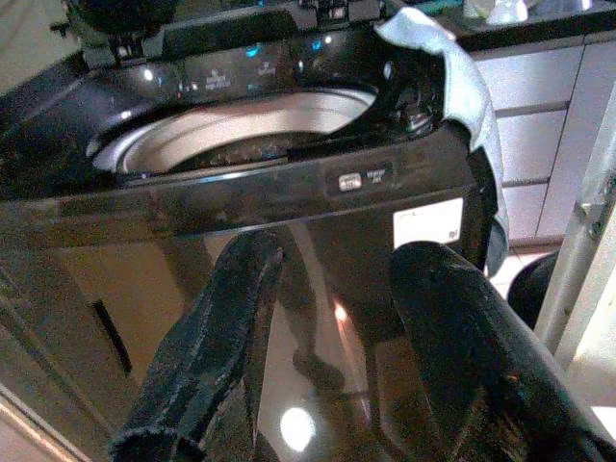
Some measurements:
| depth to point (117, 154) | 23.7 inches |
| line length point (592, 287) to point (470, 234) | 3.7 inches |
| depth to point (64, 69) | 24.1 inches |
